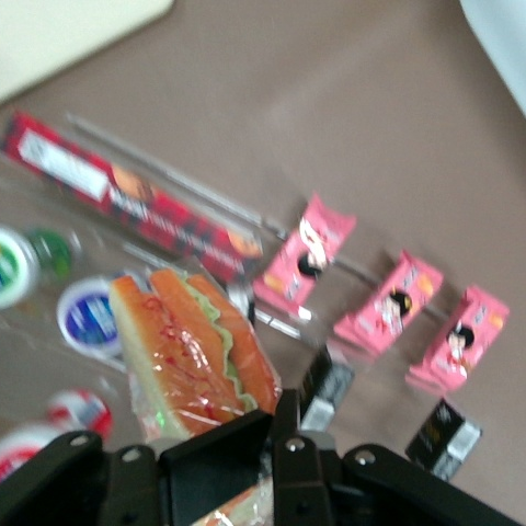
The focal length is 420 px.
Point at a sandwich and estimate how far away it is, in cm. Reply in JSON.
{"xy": [201, 369], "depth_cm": 17.0}
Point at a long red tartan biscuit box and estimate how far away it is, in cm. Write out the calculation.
Pixel: (229, 252)
Endpoints: (5, 134), (254, 266)
Span in the image = sqrt((254 - 5)**2 + (266 - 134)**2) = 282 px
Real span ~ 23.5 cm
Depth = focal length * real span / span in the image = 420 * 23.5 / 282 = 35.0 cm
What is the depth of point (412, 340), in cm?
52.9
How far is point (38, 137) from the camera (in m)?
0.35
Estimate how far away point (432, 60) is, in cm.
50.5
